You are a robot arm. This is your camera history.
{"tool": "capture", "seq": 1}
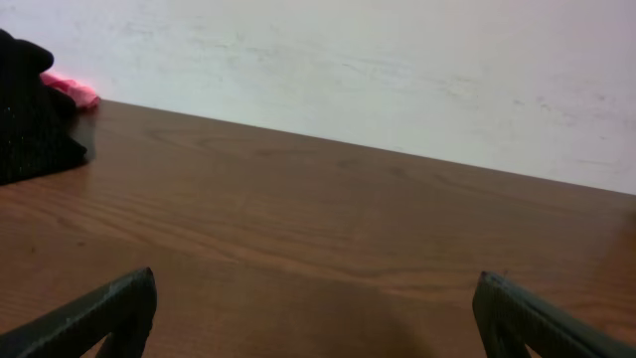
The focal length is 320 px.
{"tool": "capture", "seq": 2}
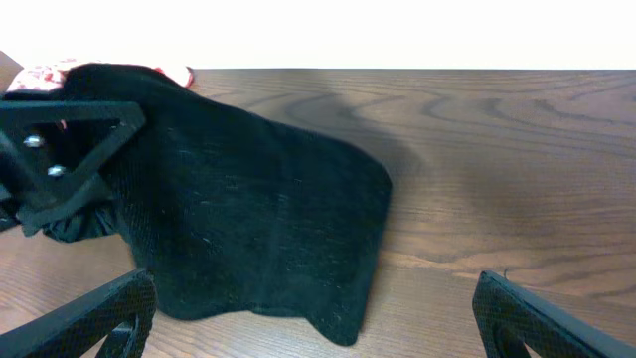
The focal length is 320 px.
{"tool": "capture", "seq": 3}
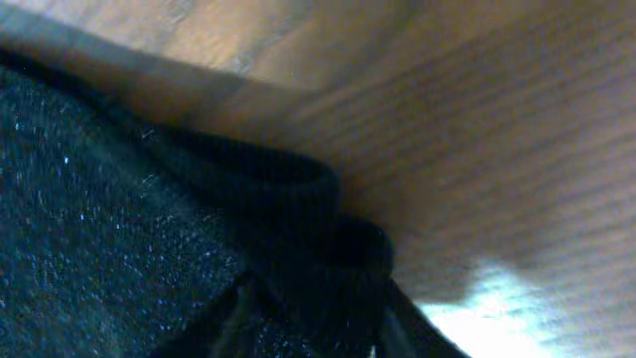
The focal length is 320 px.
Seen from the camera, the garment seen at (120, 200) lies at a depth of 4.2 inches.
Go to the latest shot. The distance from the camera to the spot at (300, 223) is 3.4 inches.
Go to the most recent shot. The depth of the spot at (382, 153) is 3.4 inches.
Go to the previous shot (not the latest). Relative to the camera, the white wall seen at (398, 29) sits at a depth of 20.1 inches.
